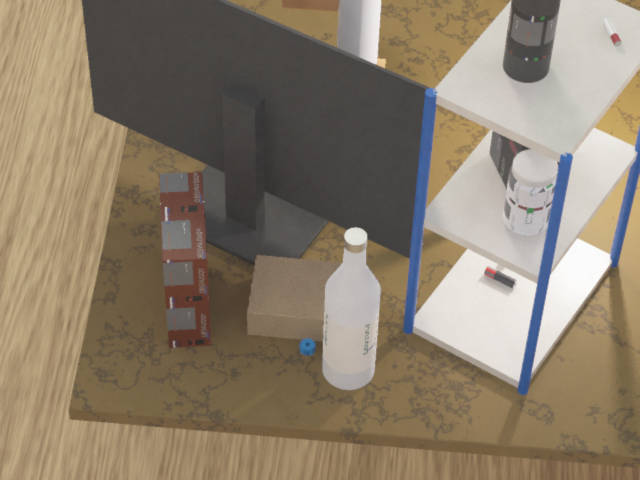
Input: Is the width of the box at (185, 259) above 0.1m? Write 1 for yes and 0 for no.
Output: 0
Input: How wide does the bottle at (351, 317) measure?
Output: 0.07m.
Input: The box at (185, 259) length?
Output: 0.26m.
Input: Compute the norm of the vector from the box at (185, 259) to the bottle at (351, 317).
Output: 0.24m.
